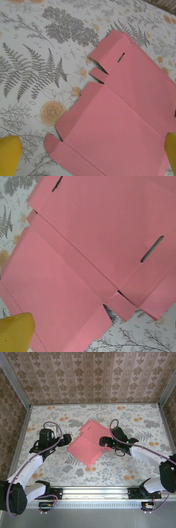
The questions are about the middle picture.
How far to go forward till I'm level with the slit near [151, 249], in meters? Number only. 0.099
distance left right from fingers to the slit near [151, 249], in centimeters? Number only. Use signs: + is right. +6.0
